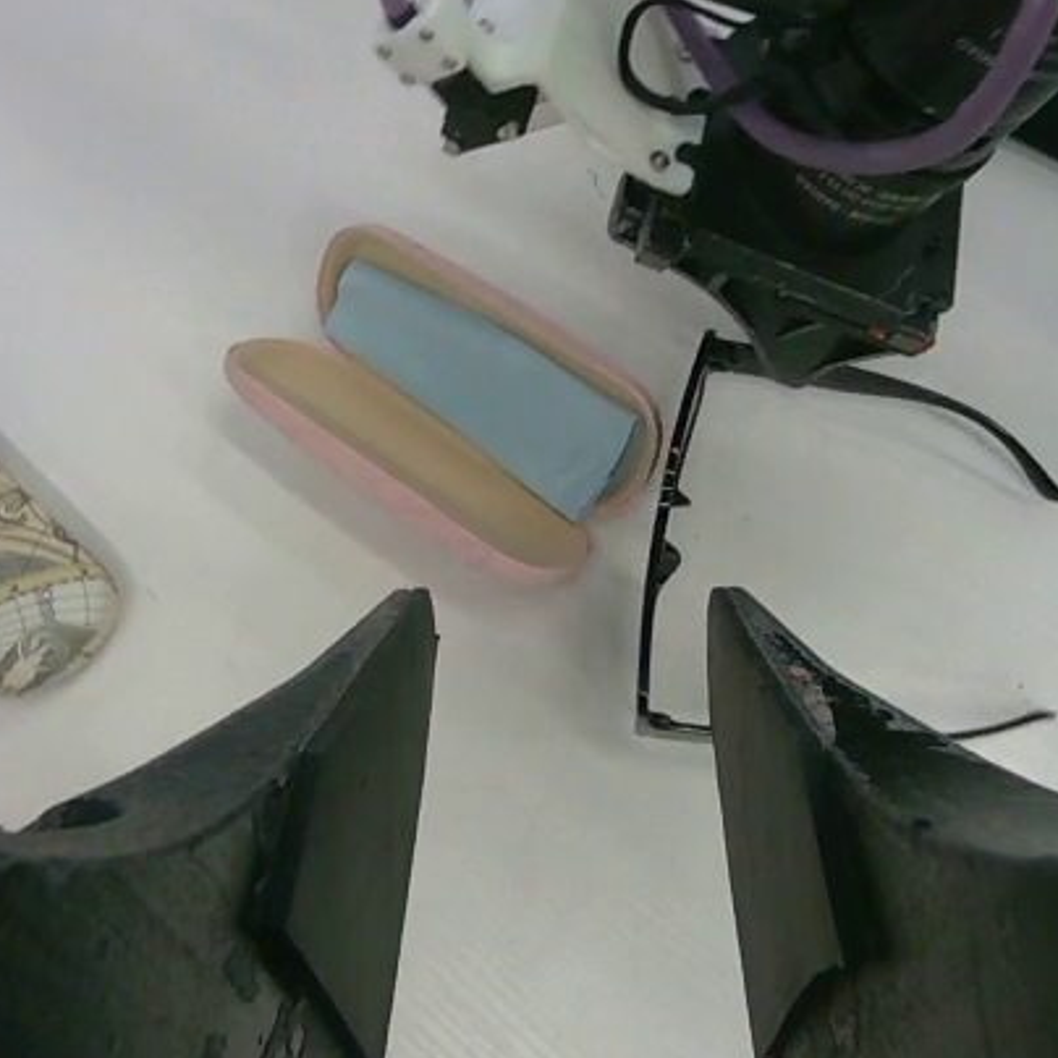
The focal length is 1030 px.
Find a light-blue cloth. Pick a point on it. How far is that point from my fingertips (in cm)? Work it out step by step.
Where the fingertips would meet: at (565, 609), depth ~ 14.9 cm
Light-blue cloth: at (509, 399), depth ~ 39.7 cm
Ahead = object depth - fingertip depth = 39.7 - 14.9 = 24.8 cm
Right of the fingertips ~ -2.6 cm
Down from the fingertips ~ -4.9 cm
Total distance = sqrt(ahead**2 + right**2 + down**2) = sqrt(24.8**2 + (-2.6)**2 + (-4.9)**2) = 25.4 cm
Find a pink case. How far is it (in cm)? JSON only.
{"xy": [318, 394], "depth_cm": 40.8}
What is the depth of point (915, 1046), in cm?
6.3
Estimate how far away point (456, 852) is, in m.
0.359
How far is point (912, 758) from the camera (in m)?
0.084
